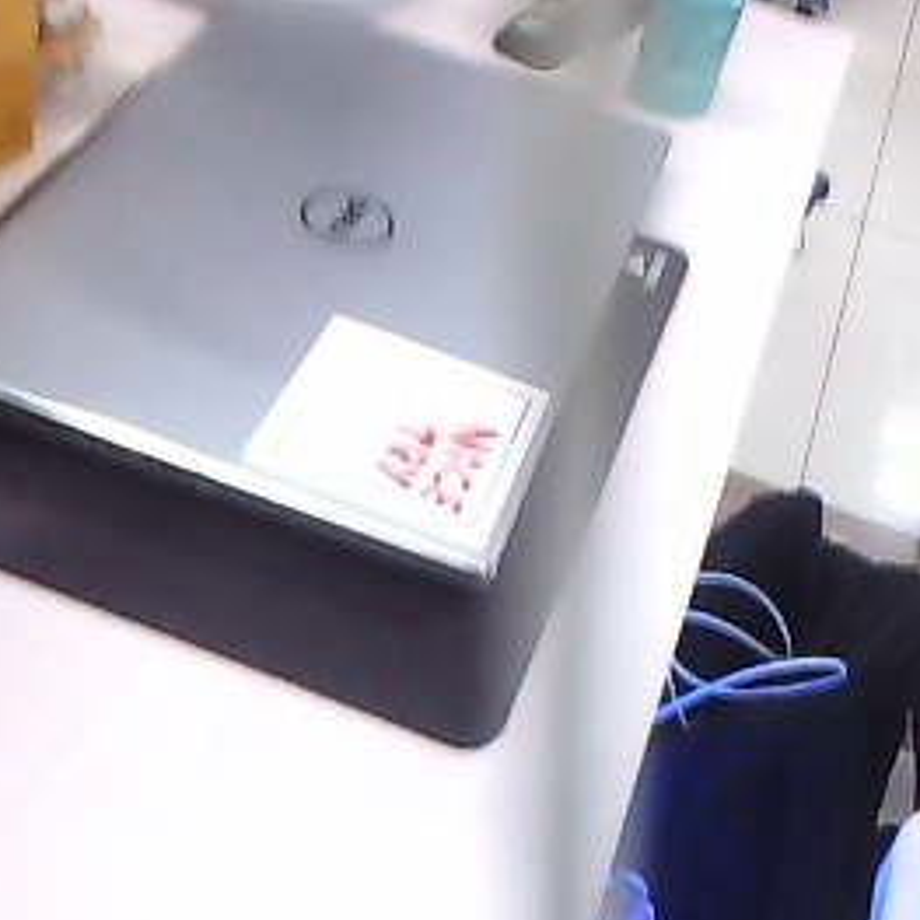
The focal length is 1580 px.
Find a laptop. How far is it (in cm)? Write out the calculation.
Position in the image: (316, 278)
Edge pixels: (65, 165), (583, 366)
Size in the image = √((583 - 65)² + (366 - 165)²) = 556 px
Real size ≈ 23.2 cm
Depth = focal length · real size / size in the image = 1580 · 23.2 / 556 = 65.9 cm
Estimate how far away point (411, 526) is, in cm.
55.0
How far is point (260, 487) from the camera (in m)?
0.550
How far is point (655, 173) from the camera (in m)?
0.753
